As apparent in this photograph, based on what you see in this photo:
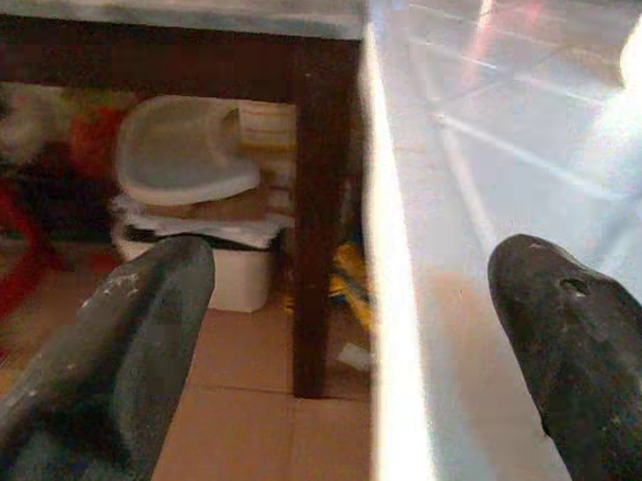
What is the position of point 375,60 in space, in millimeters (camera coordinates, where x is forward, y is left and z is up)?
(309, -38, 126)

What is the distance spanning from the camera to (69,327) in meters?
0.07

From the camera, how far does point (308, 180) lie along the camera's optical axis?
1.794 ft

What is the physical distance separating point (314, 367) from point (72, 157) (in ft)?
2.37

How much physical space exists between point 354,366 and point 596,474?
2.895 feet

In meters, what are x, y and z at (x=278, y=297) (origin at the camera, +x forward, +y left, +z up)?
(1.037, 0.100, -0.134)

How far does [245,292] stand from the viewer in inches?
37.81

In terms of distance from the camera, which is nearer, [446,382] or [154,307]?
[154,307]

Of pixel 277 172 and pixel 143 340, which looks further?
pixel 277 172

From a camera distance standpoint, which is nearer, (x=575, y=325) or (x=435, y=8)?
(x=575, y=325)

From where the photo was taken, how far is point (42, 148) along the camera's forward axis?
1.01 meters

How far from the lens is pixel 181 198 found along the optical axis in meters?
0.87

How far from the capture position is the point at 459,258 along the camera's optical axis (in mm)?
152

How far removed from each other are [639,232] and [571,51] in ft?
0.83

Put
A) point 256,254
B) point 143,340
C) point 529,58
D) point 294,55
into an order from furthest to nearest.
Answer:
1. point 256,254
2. point 294,55
3. point 529,58
4. point 143,340

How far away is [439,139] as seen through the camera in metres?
0.22

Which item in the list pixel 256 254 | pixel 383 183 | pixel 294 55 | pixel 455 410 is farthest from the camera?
pixel 256 254

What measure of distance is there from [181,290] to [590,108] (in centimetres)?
27.9

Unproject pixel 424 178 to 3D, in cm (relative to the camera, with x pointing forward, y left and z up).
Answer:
(19.2, -4.5, 2.7)

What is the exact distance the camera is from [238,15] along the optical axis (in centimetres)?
41.8

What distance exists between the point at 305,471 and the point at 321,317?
11.08 inches

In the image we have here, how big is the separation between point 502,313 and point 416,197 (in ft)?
0.30

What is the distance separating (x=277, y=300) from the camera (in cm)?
103.2
